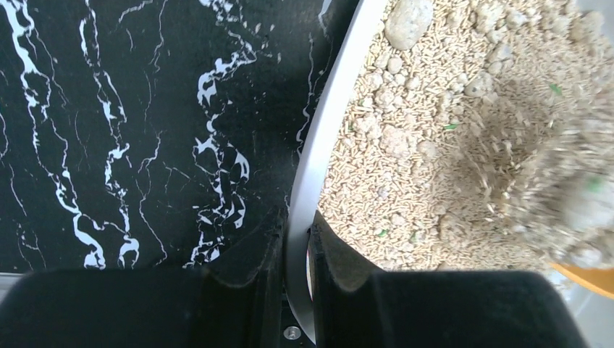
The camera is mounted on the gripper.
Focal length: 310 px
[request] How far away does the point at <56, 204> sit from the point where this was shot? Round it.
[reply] 0.31 m
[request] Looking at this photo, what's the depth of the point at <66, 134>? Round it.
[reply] 0.28 m
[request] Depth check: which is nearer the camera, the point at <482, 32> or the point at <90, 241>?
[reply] the point at <482, 32>
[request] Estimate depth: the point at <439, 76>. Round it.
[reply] 0.19 m
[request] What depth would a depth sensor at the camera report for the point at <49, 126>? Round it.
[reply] 0.28 m
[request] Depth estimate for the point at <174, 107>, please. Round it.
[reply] 0.27 m
